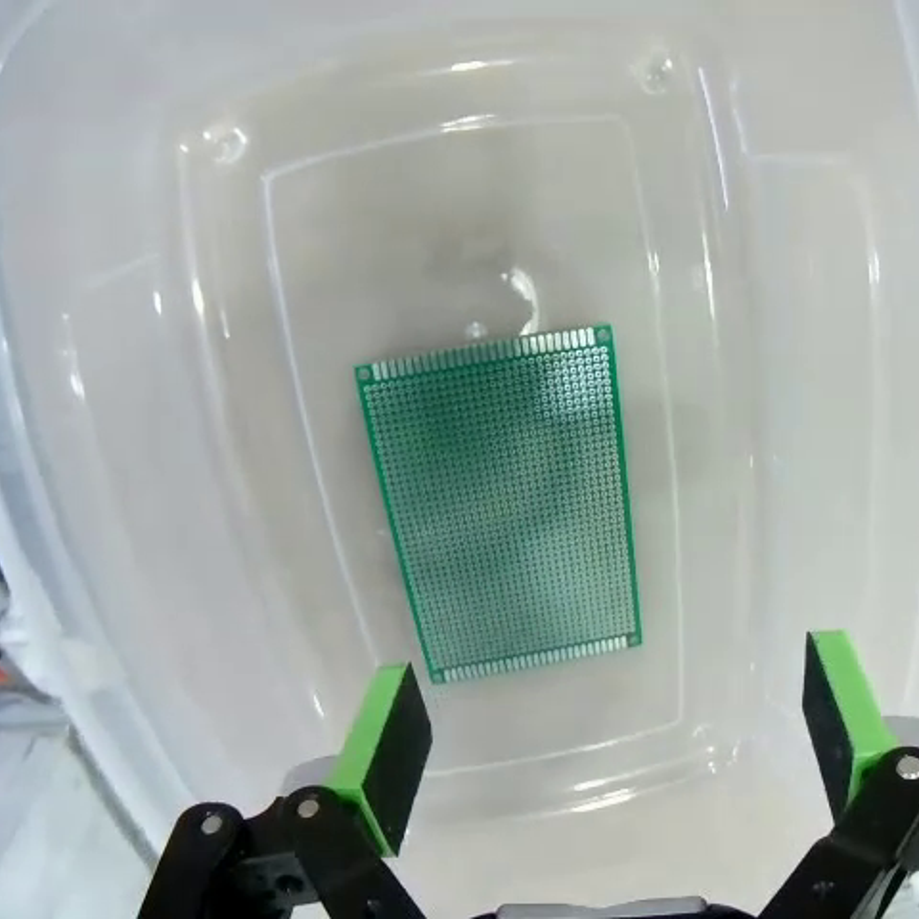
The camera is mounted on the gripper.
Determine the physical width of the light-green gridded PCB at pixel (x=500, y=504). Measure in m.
approximately 0.08 meters
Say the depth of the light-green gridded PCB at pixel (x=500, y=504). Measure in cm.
approximately 23 centimeters
